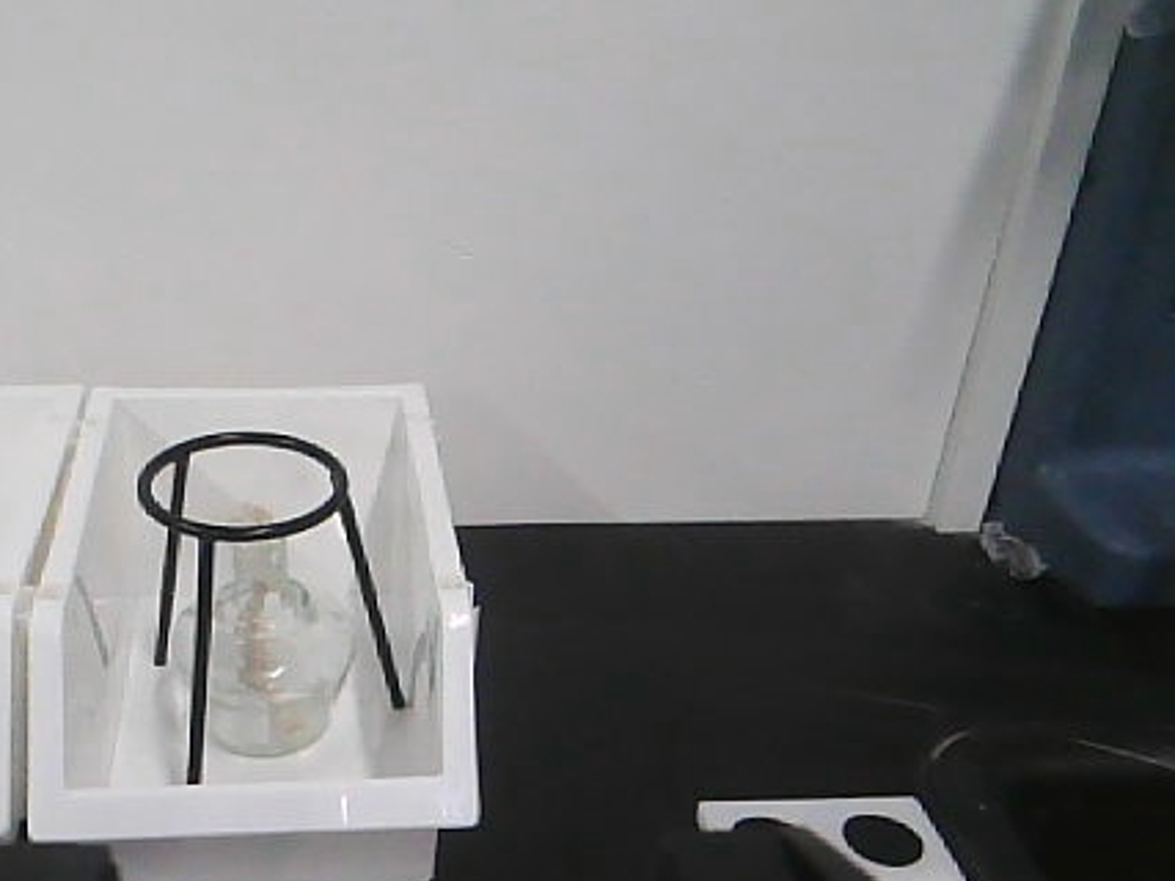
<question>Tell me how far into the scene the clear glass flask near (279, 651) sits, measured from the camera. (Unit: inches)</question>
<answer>Its depth is about 21.7 inches.</answer>
